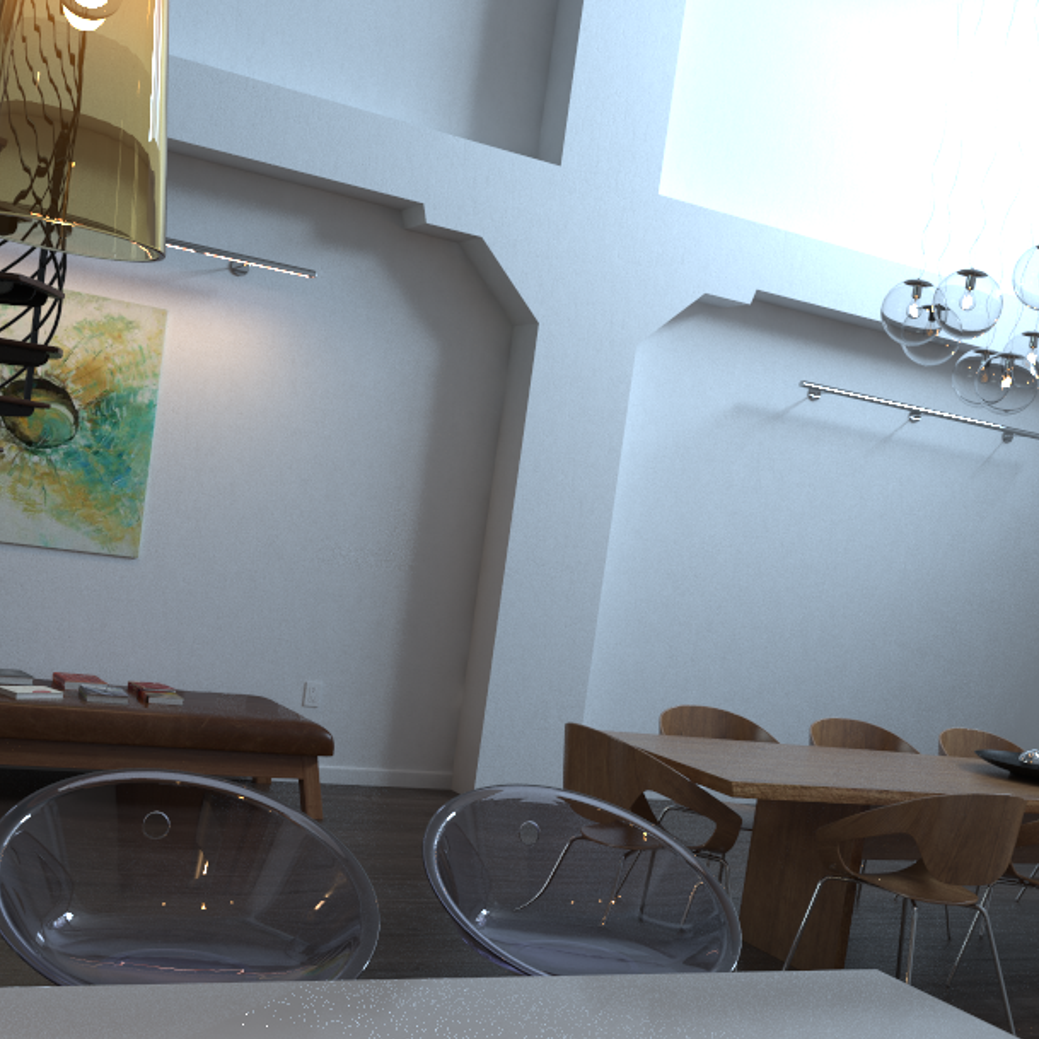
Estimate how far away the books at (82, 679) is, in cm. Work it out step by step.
Edge pixels: (51, 680), (105, 684)
Physical span ≈ 25.1 cm
Span in the image = √((105 - 51)² + (684 - 680)²) = 54 px
Focal length ≈ 1510 px
Distance from the camera = focal length × physical span / span in the image = 1510 × 25.1 / 54 = 701.9 cm
